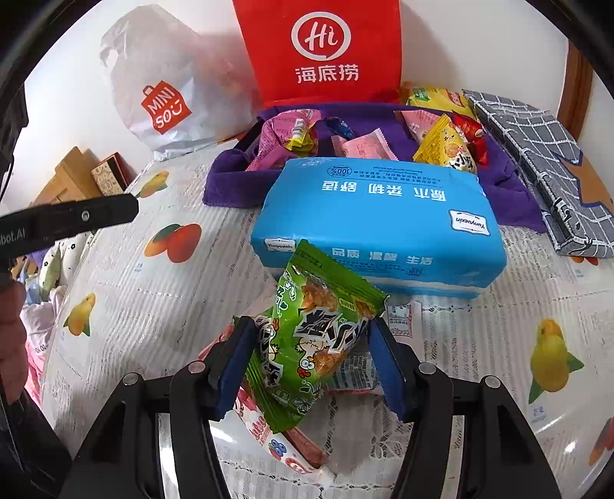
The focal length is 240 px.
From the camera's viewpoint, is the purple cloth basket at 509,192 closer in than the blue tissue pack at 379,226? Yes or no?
no
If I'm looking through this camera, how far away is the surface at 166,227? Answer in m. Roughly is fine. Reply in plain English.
The distance from the camera to the surface at 166,227 is 0.24 m.
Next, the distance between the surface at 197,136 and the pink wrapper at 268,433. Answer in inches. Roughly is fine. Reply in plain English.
Straight-line distance, the surface at 197,136 to the pink wrapper at 268,433: 17 in.
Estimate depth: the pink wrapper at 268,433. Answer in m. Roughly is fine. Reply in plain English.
The pink wrapper at 268,433 sits 0.10 m from the camera.
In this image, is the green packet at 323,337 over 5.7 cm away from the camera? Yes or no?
yes
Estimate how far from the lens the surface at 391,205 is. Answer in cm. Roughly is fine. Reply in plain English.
The distance from the camera to the surface at 391,205 is 13 cm.
